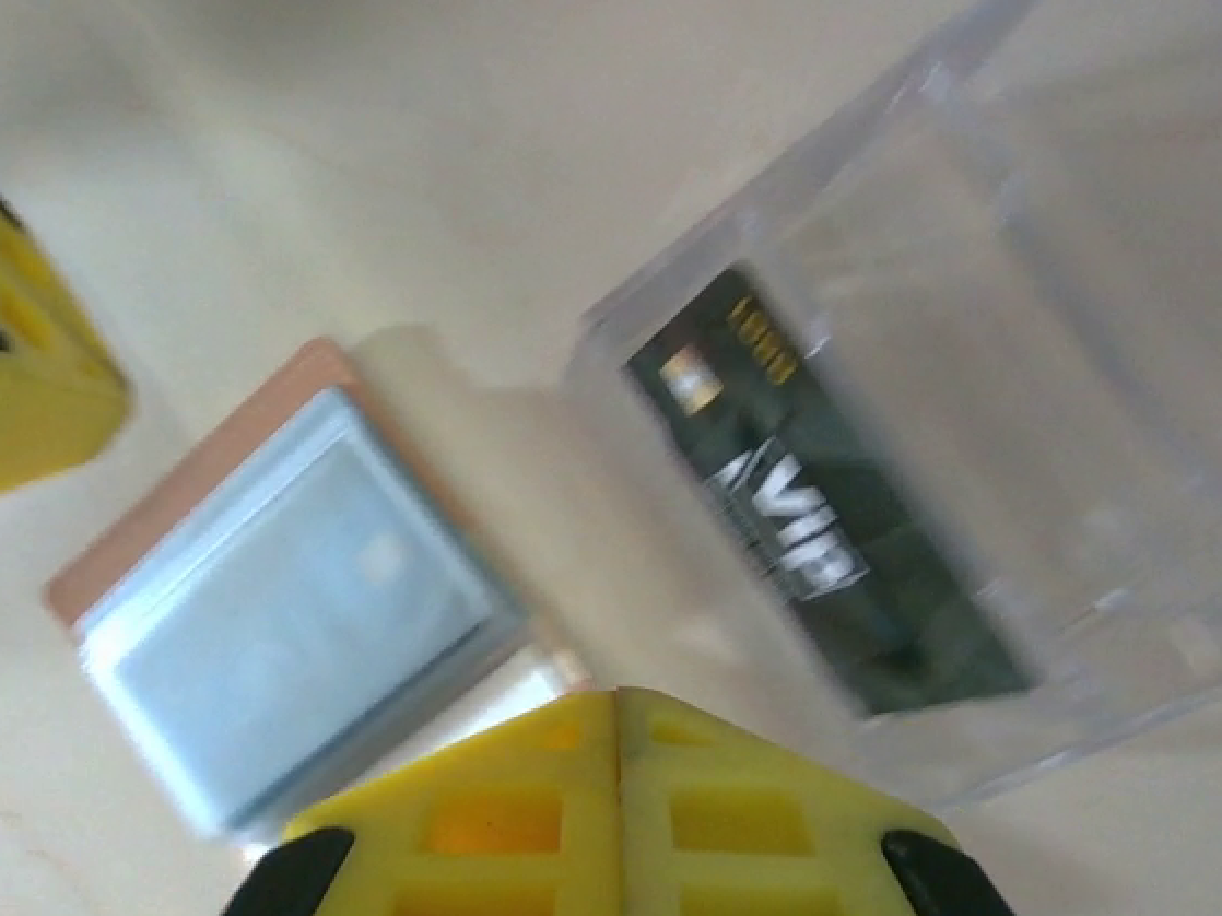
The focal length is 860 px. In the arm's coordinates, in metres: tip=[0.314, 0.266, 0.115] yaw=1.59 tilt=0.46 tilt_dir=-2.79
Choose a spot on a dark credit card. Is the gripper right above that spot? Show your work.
Dark credit card: at (829, 527)
Spot straight below the gripper: (687, 563)
Gap right in the image ~ 0.027 m
Gap up in the image ~ 0.014 m
Image right, in the arm's axes = (cos(yaw), sin(yaw)) = (cos(1.59), sin(1.59)) = (-0.019, 1.000)
Image up, in the arm's axes = (-sin(yaw), cos(yaw)) = (-1.000, -0.019)
Move = gap right * image right + gap up * image up = 0.027 * (-0.019, 1.000) + 0.014 * (-1.000, -0.019) = (-0.015, 0.027) m
New position = tip + move = (0.314, 0.266) + (-0.015, 0.027) = (0.299, 0.293) m
Distance to move = sqrt((-0.015)**2 + 0.027**2) = 0.031 m
Lined up (within 0.02 m)? 0.031 >= 0.02, so no
